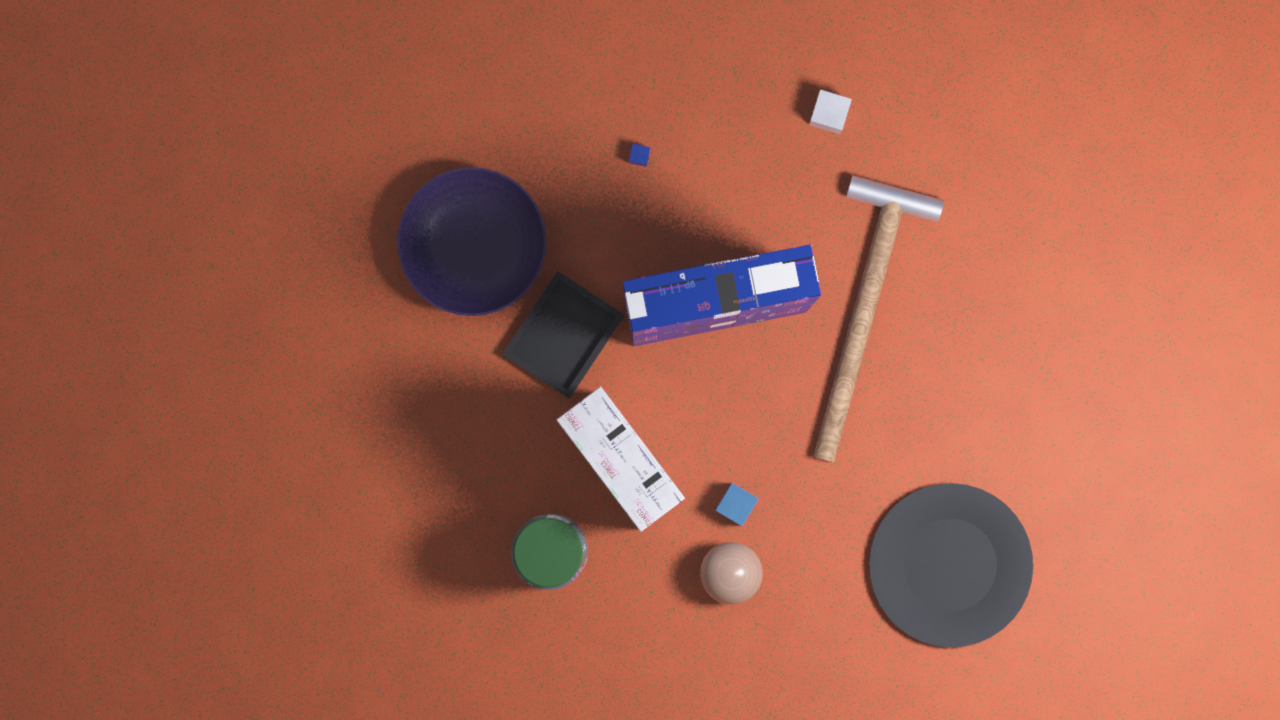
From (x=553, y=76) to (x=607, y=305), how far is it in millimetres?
277

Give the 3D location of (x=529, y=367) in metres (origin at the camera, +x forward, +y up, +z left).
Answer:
(3.371, -0.009, 0.128)

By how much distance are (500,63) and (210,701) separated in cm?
81.5

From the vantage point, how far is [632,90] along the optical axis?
3.400m

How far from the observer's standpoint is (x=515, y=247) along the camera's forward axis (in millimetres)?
3386

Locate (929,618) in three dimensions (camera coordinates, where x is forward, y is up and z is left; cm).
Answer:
(336.1, -29.9, -33.5)

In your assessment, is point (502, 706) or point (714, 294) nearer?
point (714, 294)

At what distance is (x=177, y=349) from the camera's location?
338.7 cm

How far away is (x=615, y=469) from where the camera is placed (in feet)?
10.381

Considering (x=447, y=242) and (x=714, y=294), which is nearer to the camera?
(x=714, y=294)

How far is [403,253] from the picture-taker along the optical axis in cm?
335.9

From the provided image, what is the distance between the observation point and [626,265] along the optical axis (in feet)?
11.123

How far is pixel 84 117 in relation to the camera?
3.400m

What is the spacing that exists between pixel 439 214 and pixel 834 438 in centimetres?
52.8

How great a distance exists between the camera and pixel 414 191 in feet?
11.138

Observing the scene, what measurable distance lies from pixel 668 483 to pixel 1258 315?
0.748 metres

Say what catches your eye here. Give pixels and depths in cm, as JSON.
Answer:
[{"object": "cube", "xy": [639, 155], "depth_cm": 337.5}]

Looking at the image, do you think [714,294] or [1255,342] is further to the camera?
[1255,342]
